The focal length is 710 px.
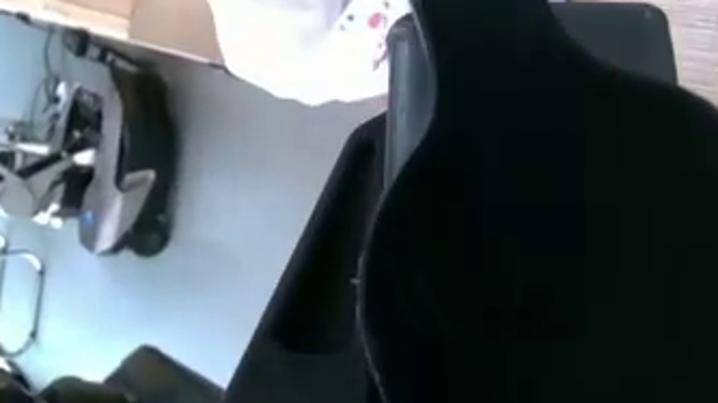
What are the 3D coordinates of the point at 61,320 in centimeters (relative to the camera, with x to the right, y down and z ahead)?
(-114.8, 46.1, 292.3)

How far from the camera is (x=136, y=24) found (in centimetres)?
101.4

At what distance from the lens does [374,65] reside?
56.3 cm

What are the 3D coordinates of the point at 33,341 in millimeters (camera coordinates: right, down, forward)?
(-1323, 574, 3090)

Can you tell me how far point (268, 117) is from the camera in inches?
80.41

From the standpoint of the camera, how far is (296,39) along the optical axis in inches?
26.66

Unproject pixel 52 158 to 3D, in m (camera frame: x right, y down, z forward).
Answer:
(-0.947, -0.139, 2.325)

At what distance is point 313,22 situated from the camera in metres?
0.68

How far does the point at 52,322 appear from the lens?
2973 mm

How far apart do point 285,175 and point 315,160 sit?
12.7 cm

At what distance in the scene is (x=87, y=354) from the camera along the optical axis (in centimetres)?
271.9

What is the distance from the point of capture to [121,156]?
7.157 ft

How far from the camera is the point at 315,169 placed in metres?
1.87
